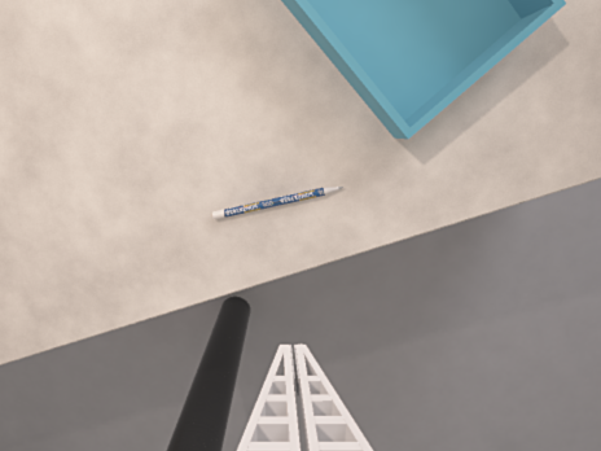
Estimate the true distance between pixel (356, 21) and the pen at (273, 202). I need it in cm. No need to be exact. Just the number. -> 16
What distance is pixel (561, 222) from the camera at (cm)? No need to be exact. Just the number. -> 99
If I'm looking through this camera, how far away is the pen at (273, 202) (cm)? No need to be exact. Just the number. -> 31
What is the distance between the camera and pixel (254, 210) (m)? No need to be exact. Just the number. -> 0.32
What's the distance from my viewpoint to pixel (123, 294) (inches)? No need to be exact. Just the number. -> 13
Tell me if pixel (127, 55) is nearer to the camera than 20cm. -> no
